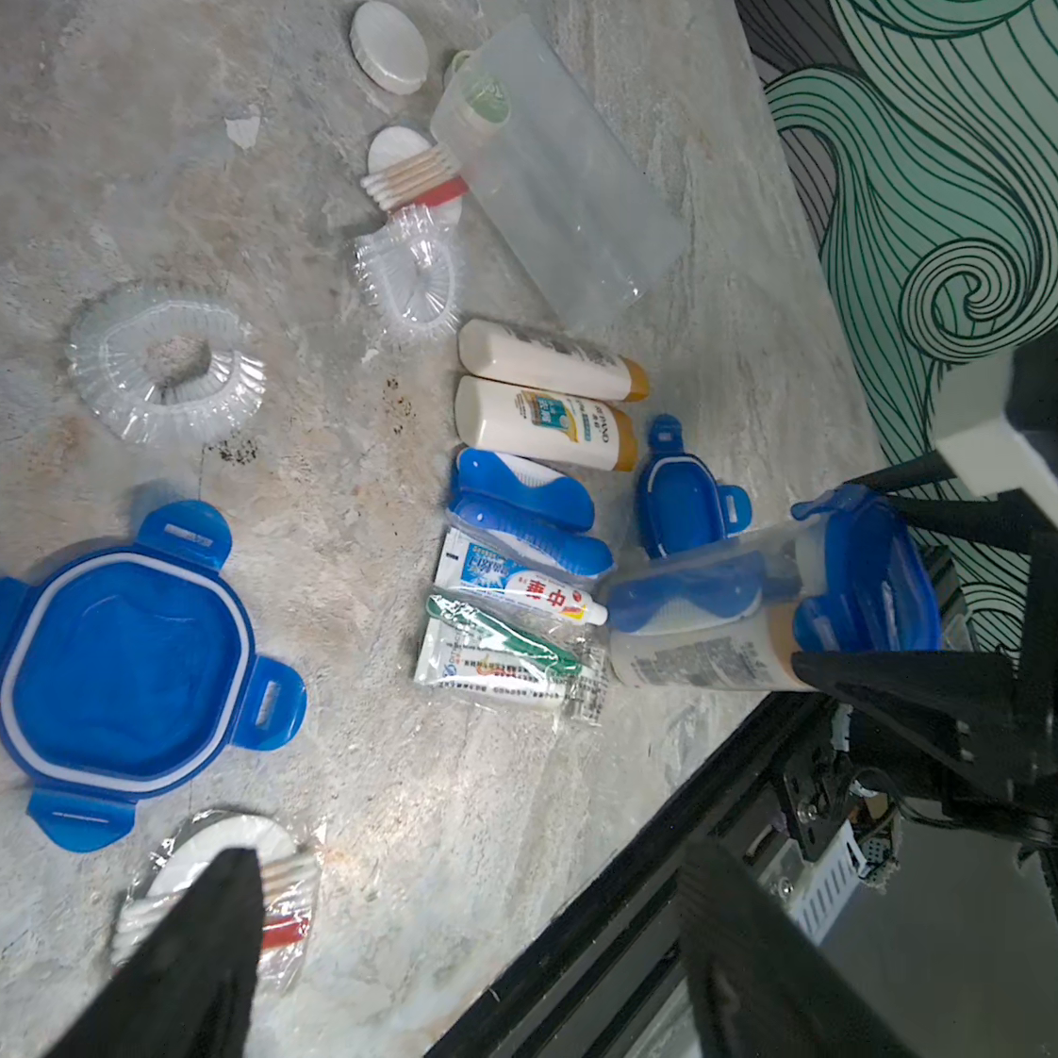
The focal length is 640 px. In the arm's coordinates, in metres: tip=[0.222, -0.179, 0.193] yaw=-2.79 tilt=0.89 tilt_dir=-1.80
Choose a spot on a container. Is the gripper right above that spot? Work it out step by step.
Container: pixel (126, 674)
Spot straight below the gripper: (205, 747)
Gap right in the image ≈ -0.028 m
Gap up in the image ≈ 0.025 m
Image right, in the arm's axes = (cos(yaw), sin(yaw)) = (cos(-2.79), sin(-2.79)) = (-0.939, -0.344)
Image up, in the arm's axes = (-sin(yaw), cos(yaw)) = (0.344, -0.939)
Move = gap right * image right + gap up * image up = -0.028 * (-0.939, -0.344) + 0.025 * (0.344, -0.939) = (0.035, -0.014) m
Goal = tip + move = (0.222, -0.179) + (0.035, -0.014) = (0.257, -0.193) m
Length of the move = sqrt(0.035^2 + (-0.014)^2) = 0.038 m
Lined up (within 0.02 m)? 0.038 >= 0.02, so no
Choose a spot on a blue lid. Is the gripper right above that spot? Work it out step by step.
Blue lid: pixel (692, 509)
Spot straight below the gripper: (205, 747)
Gap right in the image ≈ 0.306 m
Gap up in the image ≈ 0.123 m
Image right, in the arm's axes = (cos(yaw), sin(yaw)) = (cos(-2.79), sin(-2.79)) = (-0.939, -0.344)
Image up, in the arm's axes = (-sin(yaw), cos(yaw)) = (0.344, -0.939)
Move = gap right * image right + gap up * image up = 0.306 * (-0.939, -0.344) + 0.123 * (0.344, -0.939) = (-0.245, -0.221) m
Goal = tip + move = (0.222, -0.179) + (-0.245, -0.221) = (-0.023, -0.400) m
Length of the move = sqrt((-0.245)^2 + (-0.221)^2) = 0.330 m
Lined up (within 0.02 m)? 0.330 >= 0.02, so no
